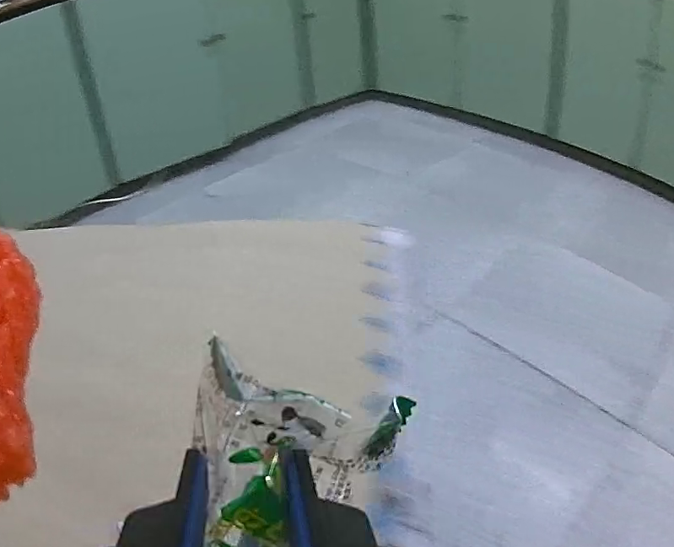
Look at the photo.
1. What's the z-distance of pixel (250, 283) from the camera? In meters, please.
0.404
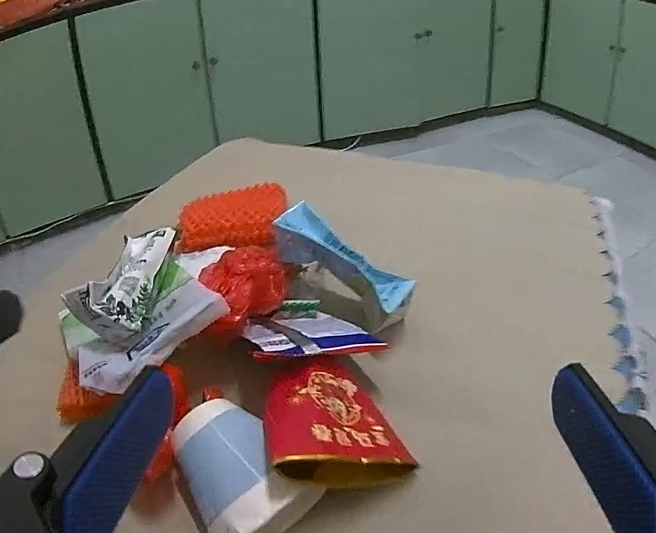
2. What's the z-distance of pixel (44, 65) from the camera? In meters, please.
1.139
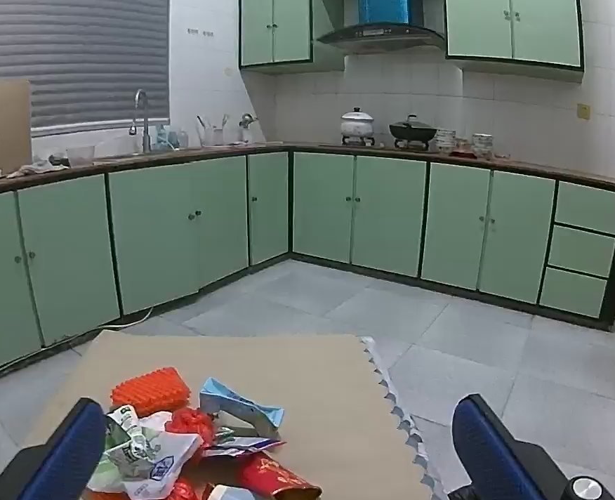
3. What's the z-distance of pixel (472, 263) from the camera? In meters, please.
2.210
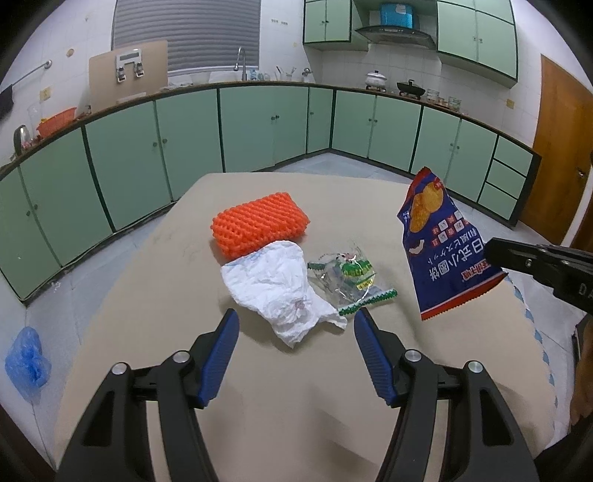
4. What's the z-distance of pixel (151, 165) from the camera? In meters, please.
1.038
